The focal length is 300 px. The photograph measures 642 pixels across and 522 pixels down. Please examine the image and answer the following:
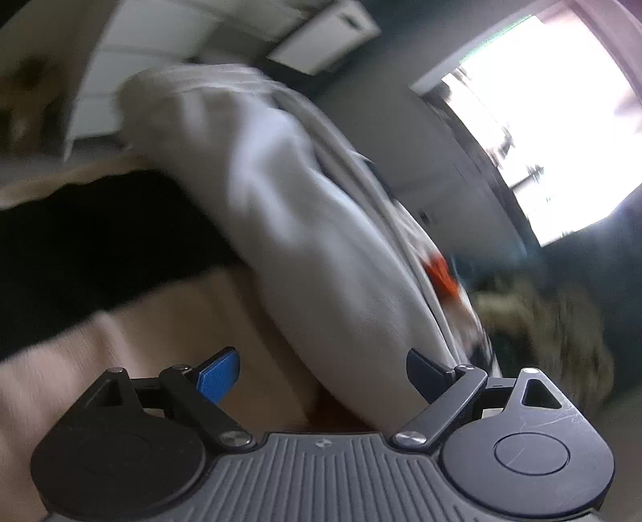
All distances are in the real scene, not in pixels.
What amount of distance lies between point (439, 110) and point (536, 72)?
2.373ft

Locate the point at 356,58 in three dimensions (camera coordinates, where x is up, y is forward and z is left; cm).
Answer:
(122.8, 133.3, -17.3)

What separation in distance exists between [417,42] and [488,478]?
1.841 m

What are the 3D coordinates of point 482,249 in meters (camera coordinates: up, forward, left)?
(0.161, 1.439, -0.836)

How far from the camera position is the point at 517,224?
1419mm

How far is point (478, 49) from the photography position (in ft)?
3.827

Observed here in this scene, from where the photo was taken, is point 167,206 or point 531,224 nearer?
point 167,206

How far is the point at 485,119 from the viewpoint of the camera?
135.0cm

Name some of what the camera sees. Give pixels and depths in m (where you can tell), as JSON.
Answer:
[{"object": "striped blanket", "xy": [169, 333], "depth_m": 0.141}, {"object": "white trousers", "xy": [305, 225]}, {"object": "bright window", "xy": [554, 121]}]

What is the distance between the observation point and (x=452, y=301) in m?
0.474

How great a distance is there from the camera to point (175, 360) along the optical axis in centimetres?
13.8

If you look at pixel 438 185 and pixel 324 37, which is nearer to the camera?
pixel 324 37

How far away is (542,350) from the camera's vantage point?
1.124 metres

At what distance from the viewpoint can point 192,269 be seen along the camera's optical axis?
0.542 feet

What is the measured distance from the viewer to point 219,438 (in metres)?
0.060

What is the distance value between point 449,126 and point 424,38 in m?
0.550

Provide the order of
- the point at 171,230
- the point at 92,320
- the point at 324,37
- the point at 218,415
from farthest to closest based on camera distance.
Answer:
1. the point at 324,37
2. the point at 171,230
3. the point at 92,320
4. the point at 218,415

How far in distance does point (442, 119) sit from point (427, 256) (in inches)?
50.51
